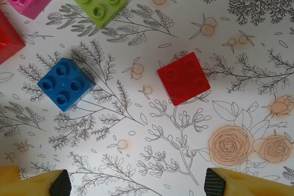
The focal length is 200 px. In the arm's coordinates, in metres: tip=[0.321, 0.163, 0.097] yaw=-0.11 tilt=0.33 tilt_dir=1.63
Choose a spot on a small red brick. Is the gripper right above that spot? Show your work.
Small red brick: at (183, 78)
Spot straight below the gripper: (141, 132)
Error right in the image ≈ 0.032 m
Error up in the image ≈ 0.047 m
Image right, in the arm's axes = (cos(yaw), sin(yaw)) = (cos(-0.11), sin(-0.11)) = (0.994, -0.110)
Image up, in the arm's axes = (-sin(yaw), cos(yaw)) = (0.110, 0.994)
Move = error right × image right + error up × image up = 0.032 × (0.994, -0.110) + 0.047 × (0.110, 0.994) = (0.037, 0.043) m
Target = tip + move = (0.321, 0.163) + (0.037, 0.043) = (0.358, 0.206) m
Length of the move = √(0.037² + 0.043²) = 0.057 m
Lined up (within 0.02 m)? 0.057 ≥ 0.02, so no
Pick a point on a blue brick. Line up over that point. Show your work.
Blue brick: at (65, 84)
Spot straight below the gripper: (141, 132)
Error right in the image ≈ -0.060 m
Error up in the image ≈ 0.045 m
Image right, in the arm's axes = (cos(yaw), sin(yaw)) = (cos(-0.11), sin(-0.11)) = (0.994, -0.110)
Image up, in the arm's axes = (-sin(yaw), cos(yaw)) = (0.110, 0.994)
Move = error right × image right + error up × image up = -0.060 × (0.994, -0.110) + 0.045 × (0.110, 0.994) = (-0.055, 0.051) m
Target = tip + move = (0.321, 0.163) + (-0.055, 0.051) = (0.266, 0.214) m
Length of the move = √((-0.055)² + 0.051²) = 0.075 m
Lined up before moving (within 0.02 m)? 0.075 ≥ 0.02, so no
